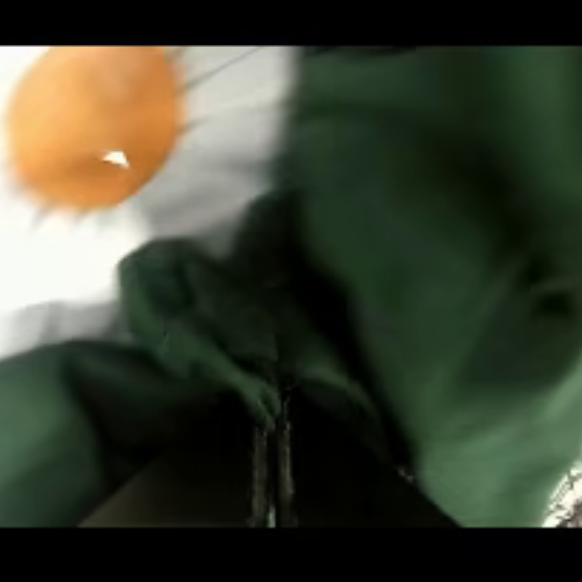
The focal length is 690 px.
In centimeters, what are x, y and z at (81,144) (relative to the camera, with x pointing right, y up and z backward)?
(-4.5, 3.1, -14.6)

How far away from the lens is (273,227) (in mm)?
193

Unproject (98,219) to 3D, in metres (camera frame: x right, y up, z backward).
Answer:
(-0.045, 0.017, -0.161)

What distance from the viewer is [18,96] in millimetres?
131

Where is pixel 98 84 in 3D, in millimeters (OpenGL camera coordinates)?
(-39, 42, -140)

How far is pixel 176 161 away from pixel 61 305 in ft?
0.15

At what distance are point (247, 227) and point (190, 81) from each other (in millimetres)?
49

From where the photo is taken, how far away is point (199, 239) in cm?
18.5

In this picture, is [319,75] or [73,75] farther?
[319,75]

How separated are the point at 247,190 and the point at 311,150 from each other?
0.02m

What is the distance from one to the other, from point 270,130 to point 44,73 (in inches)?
2.49

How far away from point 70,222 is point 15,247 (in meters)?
0.01

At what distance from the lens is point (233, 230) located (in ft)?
0.62

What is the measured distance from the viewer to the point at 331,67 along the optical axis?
177mm

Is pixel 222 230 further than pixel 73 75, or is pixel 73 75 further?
pixel 222 230

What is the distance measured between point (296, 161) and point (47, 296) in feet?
0.24

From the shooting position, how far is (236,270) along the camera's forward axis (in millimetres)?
191

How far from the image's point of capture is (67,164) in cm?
14.7

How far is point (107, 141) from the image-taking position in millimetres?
150

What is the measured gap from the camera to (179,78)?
152 mm
